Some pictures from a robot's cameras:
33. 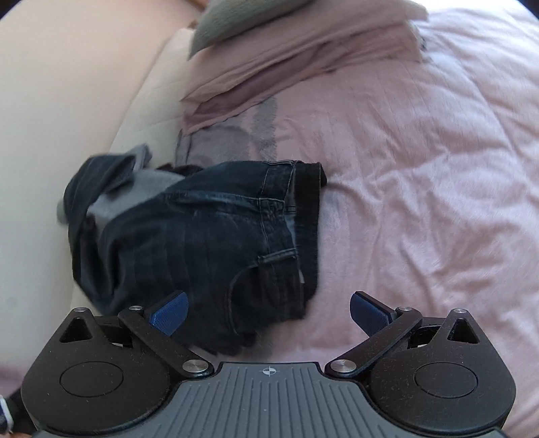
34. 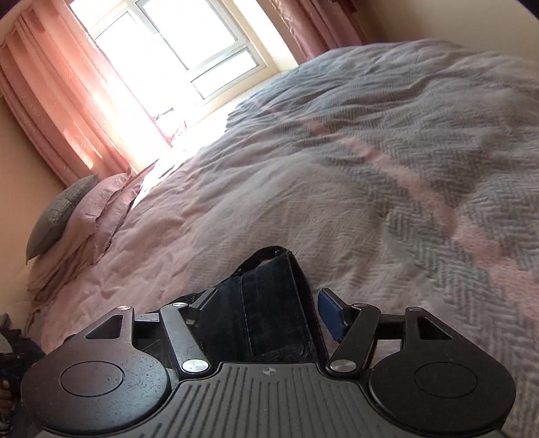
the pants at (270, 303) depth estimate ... 16.9 cm.
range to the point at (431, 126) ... 24.4 cm.
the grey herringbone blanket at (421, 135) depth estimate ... 24.2 cm.
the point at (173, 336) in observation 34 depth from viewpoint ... 7.0 cm.
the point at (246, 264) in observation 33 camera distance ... 34.1 cm.
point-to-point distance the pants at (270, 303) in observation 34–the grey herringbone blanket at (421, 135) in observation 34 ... 25.7 cm.
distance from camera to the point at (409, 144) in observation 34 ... 24.5 cm.
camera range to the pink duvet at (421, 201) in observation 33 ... 32.8 cm.
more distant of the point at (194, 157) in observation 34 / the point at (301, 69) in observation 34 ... The point at (301, 69) in observation 34.
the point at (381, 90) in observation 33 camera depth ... 40.8 cm.
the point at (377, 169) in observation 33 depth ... 38.7 cm.
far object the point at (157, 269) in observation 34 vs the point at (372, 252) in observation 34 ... The point at (157, 269) in observation 34.
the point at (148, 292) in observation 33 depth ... 32.8 cm.
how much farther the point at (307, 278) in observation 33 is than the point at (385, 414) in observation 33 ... 33.4 cm.
